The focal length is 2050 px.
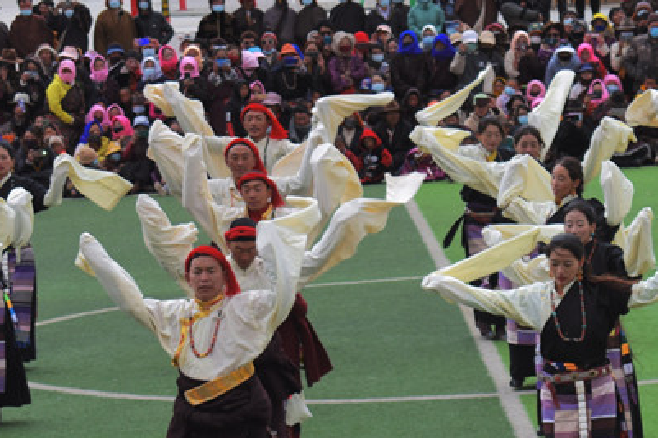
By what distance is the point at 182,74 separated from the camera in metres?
27.3

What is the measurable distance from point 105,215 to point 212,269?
15173 millimetres

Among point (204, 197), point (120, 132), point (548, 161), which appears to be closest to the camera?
point (204, 197)

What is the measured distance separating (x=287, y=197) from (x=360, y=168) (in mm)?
12711

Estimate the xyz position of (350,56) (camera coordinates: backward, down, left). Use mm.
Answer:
(-28004, -2213, -295)

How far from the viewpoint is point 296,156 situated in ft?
48.9

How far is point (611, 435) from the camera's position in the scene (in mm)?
10332

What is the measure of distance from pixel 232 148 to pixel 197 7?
107 ft

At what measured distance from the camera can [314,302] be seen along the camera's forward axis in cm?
1909

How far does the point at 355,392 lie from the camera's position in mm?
15235

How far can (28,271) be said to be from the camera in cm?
1588

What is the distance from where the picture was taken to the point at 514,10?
30.2 m

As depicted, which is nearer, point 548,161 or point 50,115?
point 548,161

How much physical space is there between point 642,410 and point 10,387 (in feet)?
14.9

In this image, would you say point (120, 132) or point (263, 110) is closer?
point (263, 110)

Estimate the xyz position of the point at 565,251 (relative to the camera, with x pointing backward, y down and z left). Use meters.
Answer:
(-10.41, 0.17, -1.21)

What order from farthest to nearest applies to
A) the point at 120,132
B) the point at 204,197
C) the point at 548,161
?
1. the point at 120,132
2. the point at 548,161
3. the point at 204,197

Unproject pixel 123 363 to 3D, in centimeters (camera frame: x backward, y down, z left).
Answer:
(-1693, 119, 168)

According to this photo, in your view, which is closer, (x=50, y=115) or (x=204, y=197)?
(x=204, y=197)

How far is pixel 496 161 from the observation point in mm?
16024

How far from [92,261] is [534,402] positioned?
4.84m

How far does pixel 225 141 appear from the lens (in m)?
14.8

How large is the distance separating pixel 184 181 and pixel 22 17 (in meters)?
17.7
